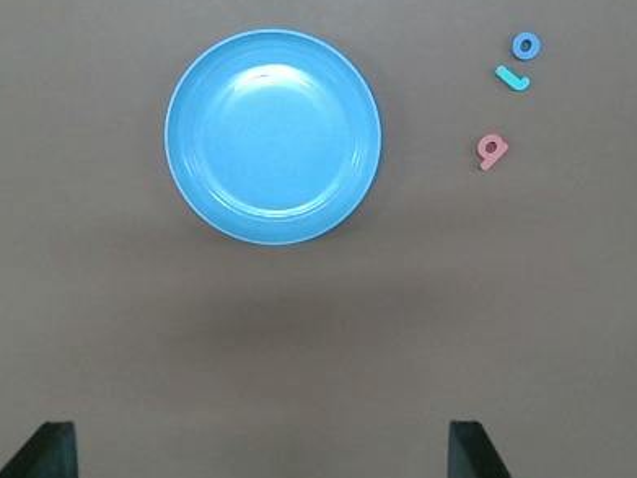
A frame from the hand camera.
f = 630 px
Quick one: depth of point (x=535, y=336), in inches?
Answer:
25.6
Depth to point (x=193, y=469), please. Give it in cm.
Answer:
68.0
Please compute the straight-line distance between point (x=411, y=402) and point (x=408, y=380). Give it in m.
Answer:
0.024
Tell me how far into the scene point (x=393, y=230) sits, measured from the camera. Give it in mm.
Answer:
621
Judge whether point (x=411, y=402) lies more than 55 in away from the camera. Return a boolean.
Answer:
False
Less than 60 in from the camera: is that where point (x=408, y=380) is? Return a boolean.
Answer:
True
